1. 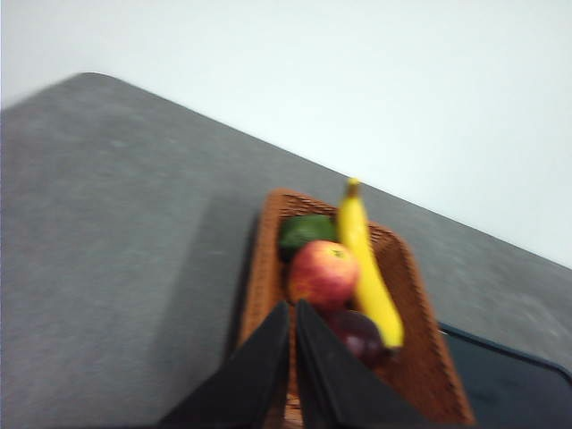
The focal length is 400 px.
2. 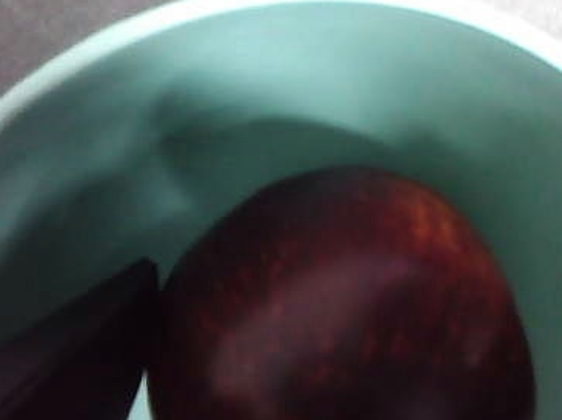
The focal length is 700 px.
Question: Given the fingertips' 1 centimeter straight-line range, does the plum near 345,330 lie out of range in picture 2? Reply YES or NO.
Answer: YES

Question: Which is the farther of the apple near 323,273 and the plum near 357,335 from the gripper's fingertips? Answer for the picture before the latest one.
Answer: apple

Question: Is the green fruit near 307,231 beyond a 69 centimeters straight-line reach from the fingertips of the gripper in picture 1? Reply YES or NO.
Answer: NO

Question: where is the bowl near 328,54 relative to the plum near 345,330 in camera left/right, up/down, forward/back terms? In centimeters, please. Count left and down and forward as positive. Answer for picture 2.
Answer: [0.4, -3.9, 2.9]

